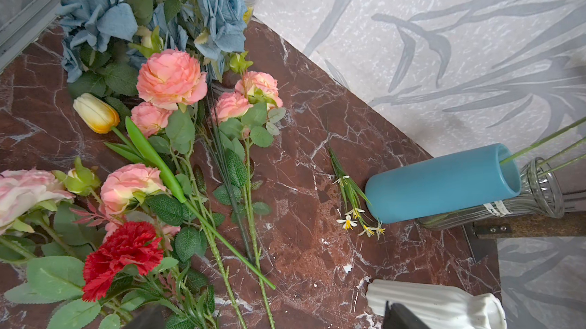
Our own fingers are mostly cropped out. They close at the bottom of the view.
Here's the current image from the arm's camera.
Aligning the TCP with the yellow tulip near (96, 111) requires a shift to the left.
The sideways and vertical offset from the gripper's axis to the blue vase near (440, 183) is 0.260 meters to the right and 0.069 meters down.
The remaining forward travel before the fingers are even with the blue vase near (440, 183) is 0.259 meters.
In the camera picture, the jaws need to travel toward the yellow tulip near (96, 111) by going up.
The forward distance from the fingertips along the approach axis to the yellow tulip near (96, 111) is 0.206 meters.
